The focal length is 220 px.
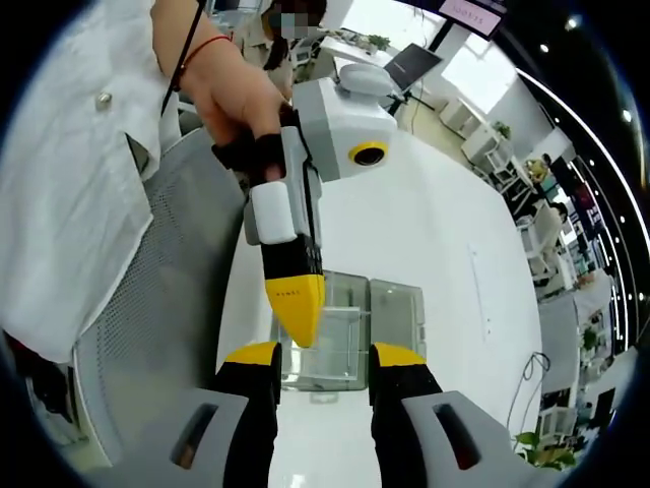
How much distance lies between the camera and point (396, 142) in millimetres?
643

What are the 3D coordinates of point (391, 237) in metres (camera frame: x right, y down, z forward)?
(0.136, -0.025, 0.430)

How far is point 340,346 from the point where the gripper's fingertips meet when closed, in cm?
19.1

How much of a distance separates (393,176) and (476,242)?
0.345m

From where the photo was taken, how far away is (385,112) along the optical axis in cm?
11.9

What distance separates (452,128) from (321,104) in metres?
5.189

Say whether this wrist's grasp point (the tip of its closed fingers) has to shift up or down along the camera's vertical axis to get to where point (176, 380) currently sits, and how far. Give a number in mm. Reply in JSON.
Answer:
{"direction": "down", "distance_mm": 89}

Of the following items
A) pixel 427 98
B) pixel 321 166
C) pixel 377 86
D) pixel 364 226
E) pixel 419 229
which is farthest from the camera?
pixel 427 98

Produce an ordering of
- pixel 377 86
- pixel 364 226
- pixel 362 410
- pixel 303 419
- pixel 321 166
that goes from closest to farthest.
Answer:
pixel 377 86
pixel 321 166
pixel 303 419
pixel 362 410
pixel 364 226

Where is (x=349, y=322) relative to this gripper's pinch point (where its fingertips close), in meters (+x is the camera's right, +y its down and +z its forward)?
(0.033, 0.052, 0.192)

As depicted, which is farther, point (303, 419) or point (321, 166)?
point (303, 419)

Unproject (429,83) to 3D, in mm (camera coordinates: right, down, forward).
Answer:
(2253, -3606, 3250)

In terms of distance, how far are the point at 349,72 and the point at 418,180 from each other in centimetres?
54.8

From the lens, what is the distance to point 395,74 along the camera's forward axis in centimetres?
65.7

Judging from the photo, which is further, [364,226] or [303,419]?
[364,226]

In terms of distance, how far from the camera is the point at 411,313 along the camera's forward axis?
1.102 ft

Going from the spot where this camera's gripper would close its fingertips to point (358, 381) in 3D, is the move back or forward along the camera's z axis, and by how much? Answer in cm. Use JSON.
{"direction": "forward", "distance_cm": 12.4}

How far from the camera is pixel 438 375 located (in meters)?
0.322

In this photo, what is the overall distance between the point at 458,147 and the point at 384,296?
4274 mm

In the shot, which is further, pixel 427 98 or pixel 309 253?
pixel 427 98

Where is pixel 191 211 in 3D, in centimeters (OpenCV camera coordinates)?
(-16.9, -4.7, 23.0)

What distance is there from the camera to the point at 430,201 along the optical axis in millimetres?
546

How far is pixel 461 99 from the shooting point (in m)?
3.258

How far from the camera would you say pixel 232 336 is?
10.04 inches

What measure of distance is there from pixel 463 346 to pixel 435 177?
530 millimetres

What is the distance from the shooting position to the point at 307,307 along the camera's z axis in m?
0.116
